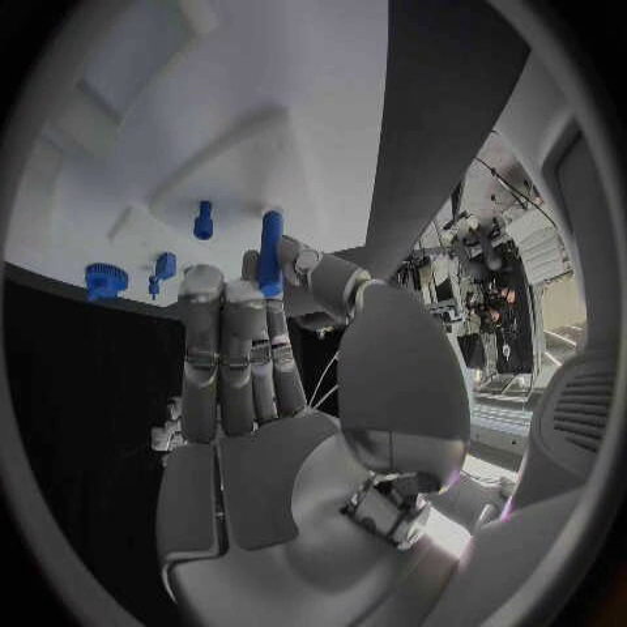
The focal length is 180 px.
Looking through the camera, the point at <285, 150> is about 8.3 cm away.
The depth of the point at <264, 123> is 6.7 cm.
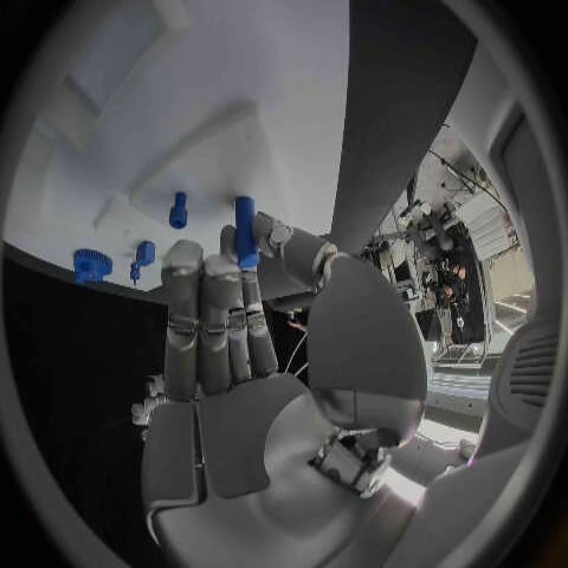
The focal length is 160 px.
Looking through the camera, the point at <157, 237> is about 13.6 cm away.
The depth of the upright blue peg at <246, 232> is 11.0 cm.
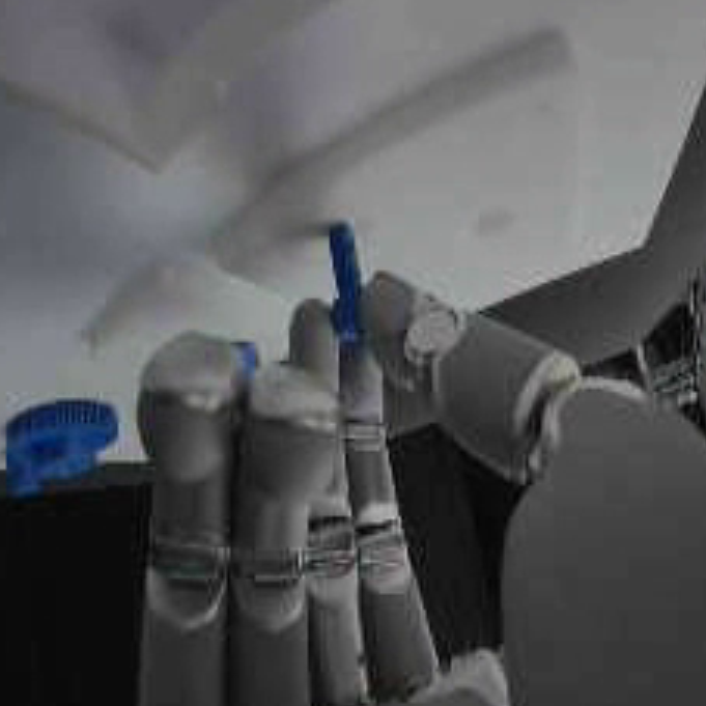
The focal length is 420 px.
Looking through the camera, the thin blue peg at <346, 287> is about 12.3 cm away.
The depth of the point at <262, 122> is 9.6 cm.
